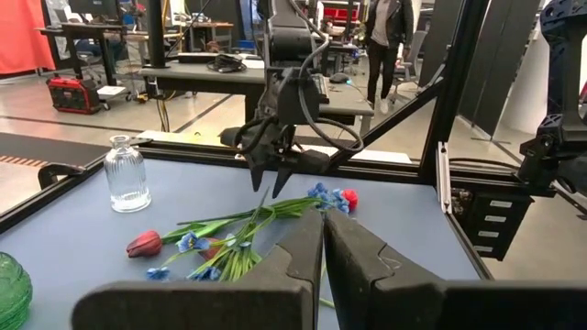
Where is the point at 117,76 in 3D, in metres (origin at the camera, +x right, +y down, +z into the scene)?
(-2.577, -1.318, 4.256)

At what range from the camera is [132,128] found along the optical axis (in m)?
3.16

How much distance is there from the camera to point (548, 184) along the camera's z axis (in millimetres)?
665

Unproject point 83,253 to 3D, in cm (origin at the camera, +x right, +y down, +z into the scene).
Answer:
(-30.6, 12.4, 42.4)

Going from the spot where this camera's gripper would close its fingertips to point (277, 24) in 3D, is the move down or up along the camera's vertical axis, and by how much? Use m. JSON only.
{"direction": "up", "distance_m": 0.232}

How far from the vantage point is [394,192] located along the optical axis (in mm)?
633

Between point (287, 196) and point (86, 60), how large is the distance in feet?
14.70

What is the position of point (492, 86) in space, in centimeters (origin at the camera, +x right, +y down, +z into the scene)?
(233.0, -96.5, 349.9)

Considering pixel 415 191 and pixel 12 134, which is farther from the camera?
pixel 12 134

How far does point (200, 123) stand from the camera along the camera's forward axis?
130.89 inches

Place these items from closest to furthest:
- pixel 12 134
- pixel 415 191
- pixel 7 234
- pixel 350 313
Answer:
pixel 350 313 → pixel 7 234 → pixel 415 191 → pixel 12 134

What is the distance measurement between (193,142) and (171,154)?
8.8 cm

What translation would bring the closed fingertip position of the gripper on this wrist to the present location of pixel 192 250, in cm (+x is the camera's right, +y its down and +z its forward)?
(-16.1, 10.1, 32.0)

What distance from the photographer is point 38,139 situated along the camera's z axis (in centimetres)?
278.4

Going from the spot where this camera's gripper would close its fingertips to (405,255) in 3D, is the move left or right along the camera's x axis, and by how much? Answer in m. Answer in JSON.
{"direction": "right", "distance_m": 0.161}

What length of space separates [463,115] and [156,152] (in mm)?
4178

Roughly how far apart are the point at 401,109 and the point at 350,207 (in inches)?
9.82

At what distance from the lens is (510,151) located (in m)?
3.19

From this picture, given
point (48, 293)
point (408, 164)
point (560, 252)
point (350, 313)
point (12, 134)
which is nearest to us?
point (350, 313)

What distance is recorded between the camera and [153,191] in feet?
1.91

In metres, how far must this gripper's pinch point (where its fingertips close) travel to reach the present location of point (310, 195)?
0.44

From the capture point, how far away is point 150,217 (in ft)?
1.66

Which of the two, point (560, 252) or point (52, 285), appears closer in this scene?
point (52, 285)

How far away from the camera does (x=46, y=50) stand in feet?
15.39

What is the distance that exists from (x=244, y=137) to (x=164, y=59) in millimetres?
733

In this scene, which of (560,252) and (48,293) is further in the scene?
(560,252)

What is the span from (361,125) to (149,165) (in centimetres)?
71.3
